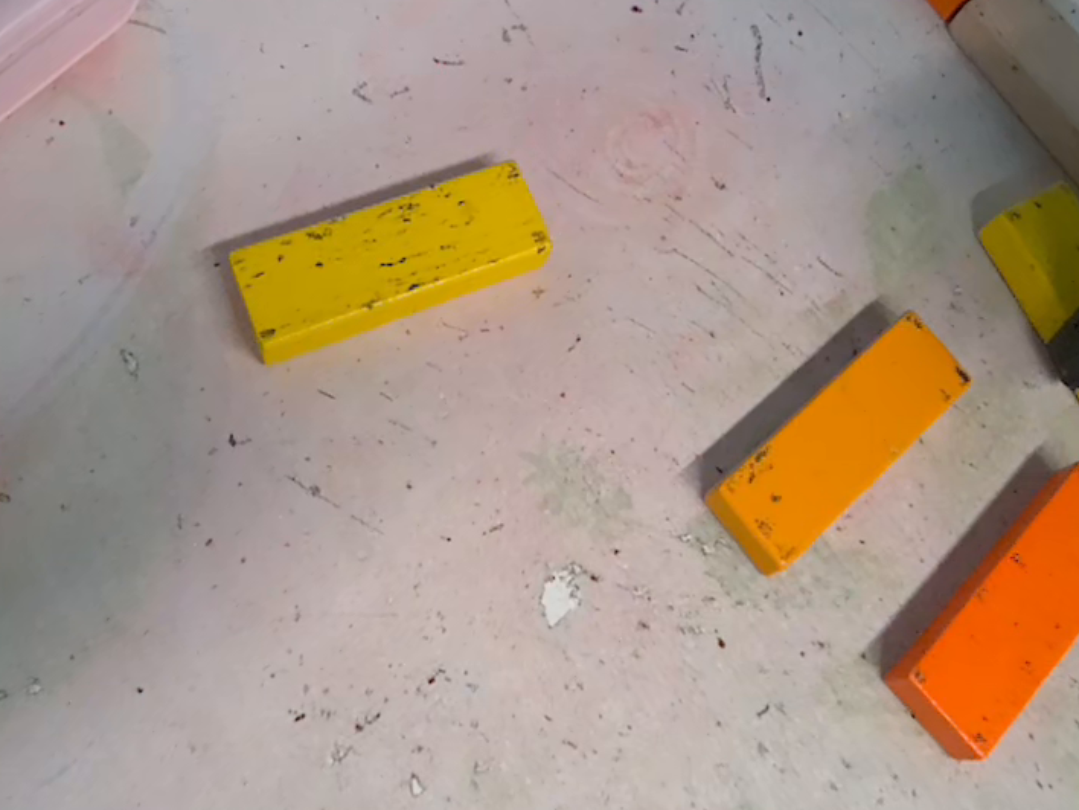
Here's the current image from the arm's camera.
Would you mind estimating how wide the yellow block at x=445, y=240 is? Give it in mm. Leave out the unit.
31
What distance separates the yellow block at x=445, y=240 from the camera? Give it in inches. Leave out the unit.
11.6
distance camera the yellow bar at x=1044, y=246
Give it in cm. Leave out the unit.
32.7
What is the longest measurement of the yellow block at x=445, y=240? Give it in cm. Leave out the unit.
8.7
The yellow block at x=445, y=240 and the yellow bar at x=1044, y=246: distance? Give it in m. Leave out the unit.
0.192
